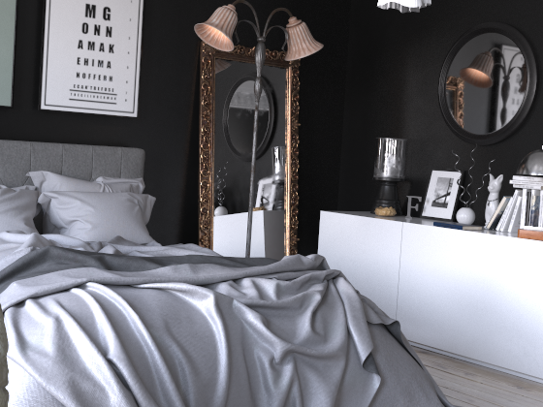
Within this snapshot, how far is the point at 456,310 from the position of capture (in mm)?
5844

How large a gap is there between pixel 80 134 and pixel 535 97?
10.8ft

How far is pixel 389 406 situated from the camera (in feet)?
13.7

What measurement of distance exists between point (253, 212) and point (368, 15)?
2.04 metres

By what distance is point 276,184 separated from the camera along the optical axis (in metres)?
7.22

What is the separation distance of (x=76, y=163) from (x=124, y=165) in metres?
0.38

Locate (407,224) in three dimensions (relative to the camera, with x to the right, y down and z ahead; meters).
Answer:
(0.98, 0.15, 6.21)

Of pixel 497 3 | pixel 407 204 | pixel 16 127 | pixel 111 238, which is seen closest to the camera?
pixel 111 238

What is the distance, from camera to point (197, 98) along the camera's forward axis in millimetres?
6822

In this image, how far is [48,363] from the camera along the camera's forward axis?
3.29 metres

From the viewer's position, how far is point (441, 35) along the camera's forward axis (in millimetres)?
6848

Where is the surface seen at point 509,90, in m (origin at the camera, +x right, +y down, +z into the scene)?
(1.74, -0.83, 6.28)

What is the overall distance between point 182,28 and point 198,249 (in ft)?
6.92

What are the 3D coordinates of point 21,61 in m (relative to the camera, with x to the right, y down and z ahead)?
(-1.73, -0.99, 5.94)

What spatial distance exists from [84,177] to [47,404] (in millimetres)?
3076

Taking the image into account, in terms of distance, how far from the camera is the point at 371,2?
749 cm

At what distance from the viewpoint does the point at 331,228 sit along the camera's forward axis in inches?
271

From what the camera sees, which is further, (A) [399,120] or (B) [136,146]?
(A) [399,120]

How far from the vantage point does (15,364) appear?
3334 millimetres

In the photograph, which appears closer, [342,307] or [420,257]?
[342,307]

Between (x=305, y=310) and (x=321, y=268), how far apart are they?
0.78 metres

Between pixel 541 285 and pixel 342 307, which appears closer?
pixel 342 307

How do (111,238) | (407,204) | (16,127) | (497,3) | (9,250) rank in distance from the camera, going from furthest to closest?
(407,204), (497,3), (16,127), (111,238), (9,250)
